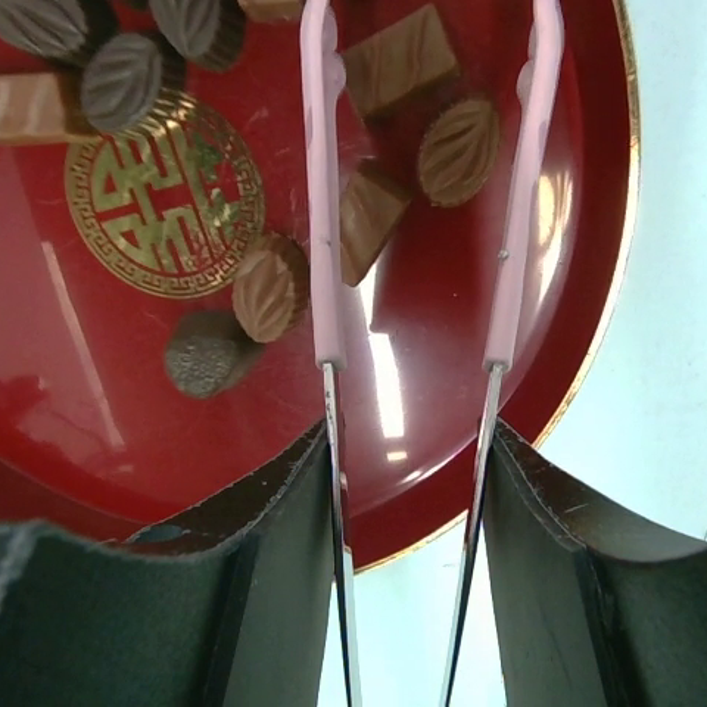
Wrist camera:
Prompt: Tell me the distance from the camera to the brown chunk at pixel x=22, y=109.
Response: 0.173 m

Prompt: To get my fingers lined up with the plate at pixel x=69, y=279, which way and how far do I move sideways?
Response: 0.125 m left

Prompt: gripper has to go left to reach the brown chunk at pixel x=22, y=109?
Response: yes

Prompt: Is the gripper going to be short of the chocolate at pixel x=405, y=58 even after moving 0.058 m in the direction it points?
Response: yes

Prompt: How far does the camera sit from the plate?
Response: 0.209 m

